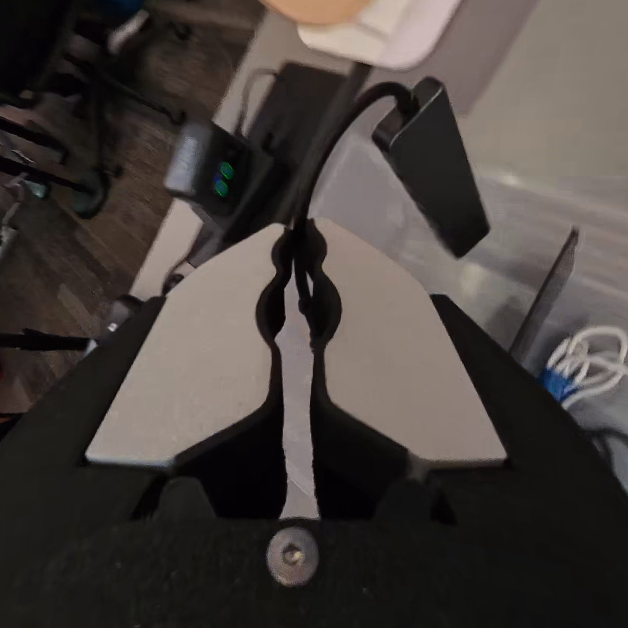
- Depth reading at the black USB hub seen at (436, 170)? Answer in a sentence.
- The black USB hub seen at (436, 170) is at a depth of 16.3 centimeters.
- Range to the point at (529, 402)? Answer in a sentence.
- Along the camera's viewing axis, the point at (529, 402) is 7.5 centimeters out.
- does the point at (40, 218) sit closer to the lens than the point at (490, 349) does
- No
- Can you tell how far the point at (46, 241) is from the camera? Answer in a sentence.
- The distance from the camera to the point at (46, 241) comes out to 198.9 centimeters.
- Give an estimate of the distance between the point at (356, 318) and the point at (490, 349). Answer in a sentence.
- As the crow flies, the point at (356, 318) to the point at (490, 349) is 2.6 centimeters.
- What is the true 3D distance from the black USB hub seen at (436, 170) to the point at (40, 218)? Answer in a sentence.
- distance from the black USB hub seen at (436, 170) to the point at (40, 218) is roughly 240.8 centimeters
